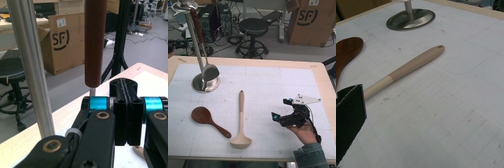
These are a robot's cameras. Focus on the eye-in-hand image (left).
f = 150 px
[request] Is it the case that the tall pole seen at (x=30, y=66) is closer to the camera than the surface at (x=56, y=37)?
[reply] yes
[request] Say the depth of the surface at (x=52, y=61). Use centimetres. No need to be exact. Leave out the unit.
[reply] 179
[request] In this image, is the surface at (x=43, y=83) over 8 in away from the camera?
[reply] no
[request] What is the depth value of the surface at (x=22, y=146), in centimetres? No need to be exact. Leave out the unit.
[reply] 44
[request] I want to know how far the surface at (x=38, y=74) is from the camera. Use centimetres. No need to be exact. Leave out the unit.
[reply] 16
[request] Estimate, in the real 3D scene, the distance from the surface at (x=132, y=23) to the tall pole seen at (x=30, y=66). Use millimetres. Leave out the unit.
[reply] 3776
